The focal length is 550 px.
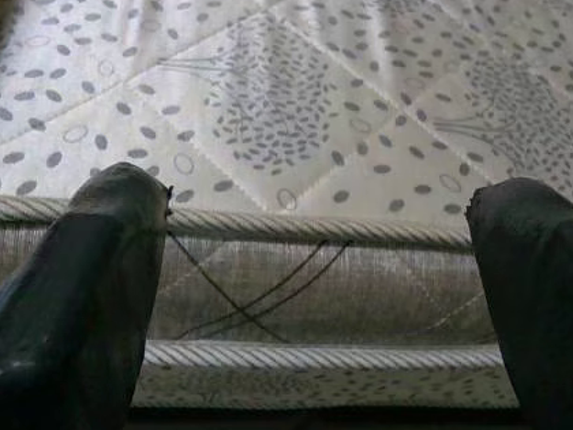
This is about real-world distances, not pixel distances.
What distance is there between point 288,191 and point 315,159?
2.5cm

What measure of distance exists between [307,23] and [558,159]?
0.16m

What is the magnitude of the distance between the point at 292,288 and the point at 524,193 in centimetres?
17.0

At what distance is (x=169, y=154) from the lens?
9.90 inches

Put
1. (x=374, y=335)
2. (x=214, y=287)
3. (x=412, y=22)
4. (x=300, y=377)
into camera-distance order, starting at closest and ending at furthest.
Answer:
(x=214, y=287) < (x=374, y=335) < (x=300, y=377) < (x=412, y=22)

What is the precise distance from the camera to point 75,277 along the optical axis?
0.211ft

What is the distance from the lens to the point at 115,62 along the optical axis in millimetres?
272

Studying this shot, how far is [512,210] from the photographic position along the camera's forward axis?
8.8cm

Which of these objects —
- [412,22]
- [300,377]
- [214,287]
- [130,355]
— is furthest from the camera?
[412,22]

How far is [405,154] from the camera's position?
0.928 ft

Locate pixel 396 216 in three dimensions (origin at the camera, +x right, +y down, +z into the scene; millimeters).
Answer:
(51, 0, 262)

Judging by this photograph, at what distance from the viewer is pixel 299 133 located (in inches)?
10.81

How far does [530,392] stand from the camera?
3.24 inches

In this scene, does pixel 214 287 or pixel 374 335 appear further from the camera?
pixel 374 335

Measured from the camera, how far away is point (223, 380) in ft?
0.98

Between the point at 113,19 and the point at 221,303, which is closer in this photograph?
the point at 221,303

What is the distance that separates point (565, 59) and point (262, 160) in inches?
9.09

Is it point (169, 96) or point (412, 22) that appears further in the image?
point (412, 22)

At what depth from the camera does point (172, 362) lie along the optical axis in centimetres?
27.2

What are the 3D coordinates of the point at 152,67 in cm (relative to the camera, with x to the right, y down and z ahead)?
(-6.8, -7.4, 27.5)

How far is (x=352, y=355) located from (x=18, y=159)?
0.18 meters

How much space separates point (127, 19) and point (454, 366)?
0.25 meters

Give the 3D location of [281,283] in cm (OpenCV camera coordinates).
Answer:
(-0.2, 3.0, 24.9)
